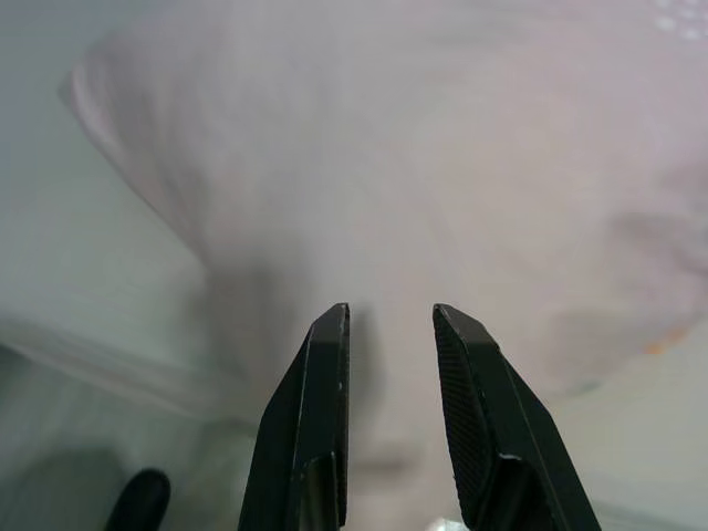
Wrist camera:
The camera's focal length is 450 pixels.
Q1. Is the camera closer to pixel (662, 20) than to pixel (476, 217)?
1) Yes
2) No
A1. 2

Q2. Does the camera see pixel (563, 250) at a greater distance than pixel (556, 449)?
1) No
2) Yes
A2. 2

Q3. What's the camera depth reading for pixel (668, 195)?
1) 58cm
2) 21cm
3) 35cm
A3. 2

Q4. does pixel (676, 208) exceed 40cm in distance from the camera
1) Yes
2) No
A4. 2

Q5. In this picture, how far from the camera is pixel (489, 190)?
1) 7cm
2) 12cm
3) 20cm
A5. 3

